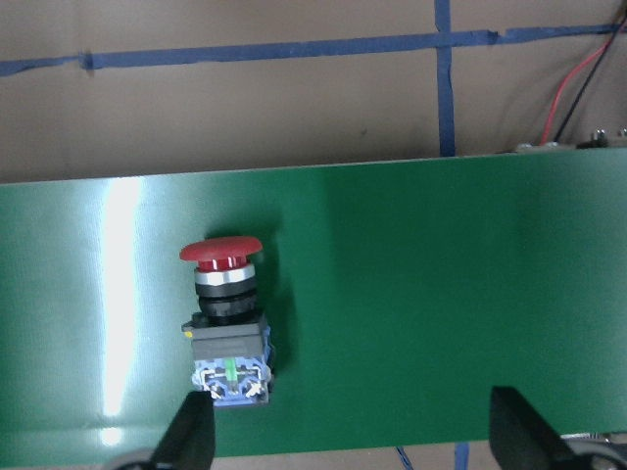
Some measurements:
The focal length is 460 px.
What's the camera depth reading for the surface at [562, 112], in cm?
30.4 cm

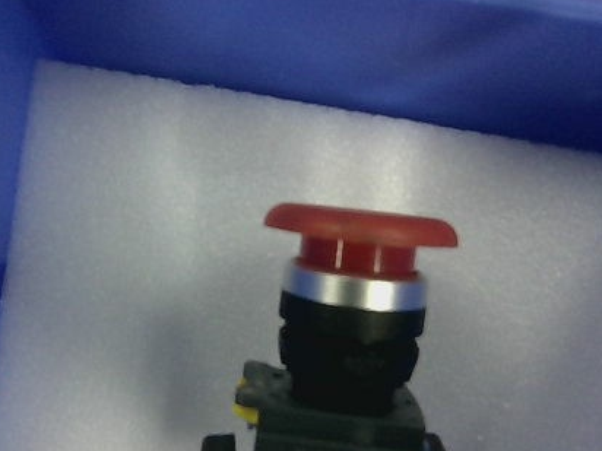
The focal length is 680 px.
What's the camera depth reading for the surface at [37, 12], in cm?
15.4 cm

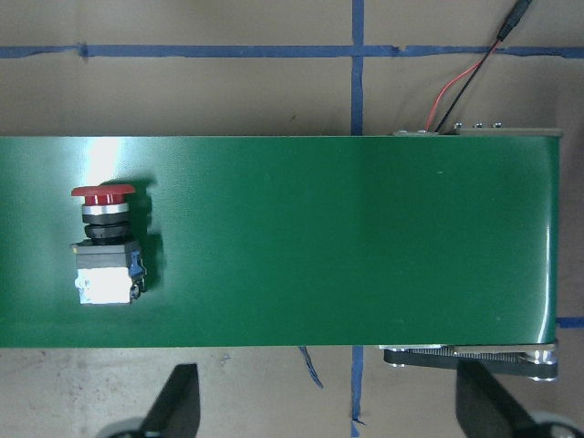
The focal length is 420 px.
What's the camera depth reading for the surface at [495, 68], in cm?
36.9 cm

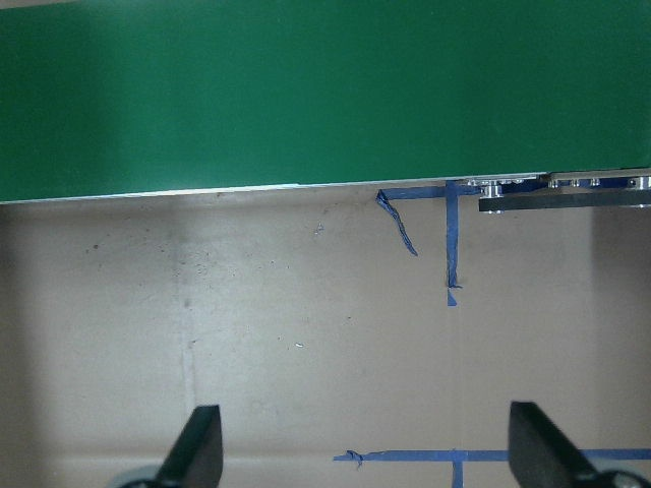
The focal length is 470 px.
What's the camera depth reading for the surface at [618, 337], in cm?
41.2 cm

